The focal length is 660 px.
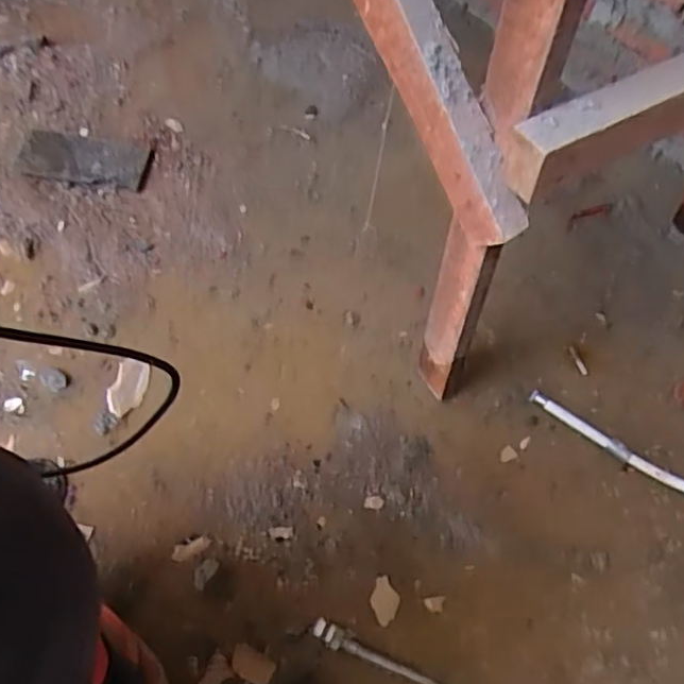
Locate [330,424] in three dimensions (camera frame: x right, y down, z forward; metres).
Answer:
(-0.015, 0.108, 0.866)

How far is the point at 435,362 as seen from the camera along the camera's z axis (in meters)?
0.851

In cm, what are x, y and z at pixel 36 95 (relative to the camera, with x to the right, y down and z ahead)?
(-49.3, -39.9, 105.9)

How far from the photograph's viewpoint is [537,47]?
0.501 m

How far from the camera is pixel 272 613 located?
2.444 ft

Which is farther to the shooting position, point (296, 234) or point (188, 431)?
point (296, 234)

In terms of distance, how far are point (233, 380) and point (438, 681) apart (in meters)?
0.439

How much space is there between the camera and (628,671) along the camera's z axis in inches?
29.57

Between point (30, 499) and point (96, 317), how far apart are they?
73.2 centimetres

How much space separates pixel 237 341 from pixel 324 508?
25.8 centimetres

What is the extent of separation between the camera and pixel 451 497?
83.5 centimetres

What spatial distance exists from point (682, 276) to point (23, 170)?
3.371ft

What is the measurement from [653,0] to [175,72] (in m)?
0.783

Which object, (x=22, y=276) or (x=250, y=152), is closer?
(x=22, y=276)

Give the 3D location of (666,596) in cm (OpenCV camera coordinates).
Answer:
(39.4, 30.9, 80.0)

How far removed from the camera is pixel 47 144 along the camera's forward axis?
1008mm

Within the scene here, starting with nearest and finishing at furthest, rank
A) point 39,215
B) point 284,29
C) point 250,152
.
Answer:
point 39,215, point 250,152, point 284,29

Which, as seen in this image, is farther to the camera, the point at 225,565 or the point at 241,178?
the point at 241,178

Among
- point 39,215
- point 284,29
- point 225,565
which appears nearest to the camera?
point 225,565

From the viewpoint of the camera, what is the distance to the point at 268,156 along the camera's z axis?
1.070 m

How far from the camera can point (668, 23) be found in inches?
41.02

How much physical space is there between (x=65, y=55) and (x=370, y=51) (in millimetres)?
516

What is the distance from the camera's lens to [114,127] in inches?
41.19
